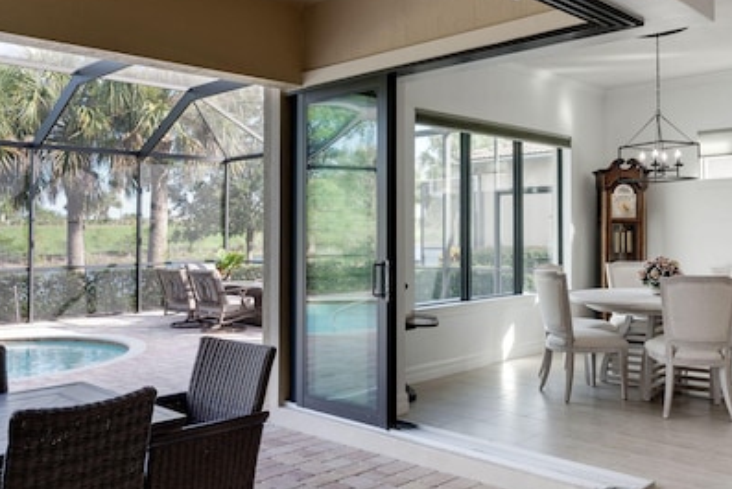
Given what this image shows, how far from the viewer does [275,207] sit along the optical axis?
499 cm

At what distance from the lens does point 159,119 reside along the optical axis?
1228 centimetres

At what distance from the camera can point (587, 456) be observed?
12.3ft

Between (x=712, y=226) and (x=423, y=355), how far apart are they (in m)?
3.72

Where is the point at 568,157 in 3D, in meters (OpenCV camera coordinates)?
(2.29, -0.97, 7.51)

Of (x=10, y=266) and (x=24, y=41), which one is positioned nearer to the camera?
(x=24, y=41)

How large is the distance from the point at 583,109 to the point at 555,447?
15.9ft

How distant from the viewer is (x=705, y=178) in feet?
23.8

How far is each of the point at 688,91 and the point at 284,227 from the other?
5.02 m

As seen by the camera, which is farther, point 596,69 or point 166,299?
point 166,299

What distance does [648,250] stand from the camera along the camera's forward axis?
773cm

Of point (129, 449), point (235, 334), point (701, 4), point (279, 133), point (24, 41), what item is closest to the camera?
point (129, 449)

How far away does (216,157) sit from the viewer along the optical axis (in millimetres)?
12245

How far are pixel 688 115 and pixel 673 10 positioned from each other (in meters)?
4.97

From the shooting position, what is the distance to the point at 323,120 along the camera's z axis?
4.80m

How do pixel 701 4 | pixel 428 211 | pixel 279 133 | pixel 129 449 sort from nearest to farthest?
1. pixel 129 449
2. pixel 701 4
3. pixel 279 133
4. pixel 428 211

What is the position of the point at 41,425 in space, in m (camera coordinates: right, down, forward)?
(-0.85, 0.47, 1.84)

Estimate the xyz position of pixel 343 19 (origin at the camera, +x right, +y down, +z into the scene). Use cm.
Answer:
(-14, -149, 452)

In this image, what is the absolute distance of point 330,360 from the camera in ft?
15.5

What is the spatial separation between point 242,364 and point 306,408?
1.99 m

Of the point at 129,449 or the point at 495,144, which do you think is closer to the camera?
the point at 129,449

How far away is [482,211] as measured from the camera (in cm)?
683

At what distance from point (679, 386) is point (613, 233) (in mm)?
2690
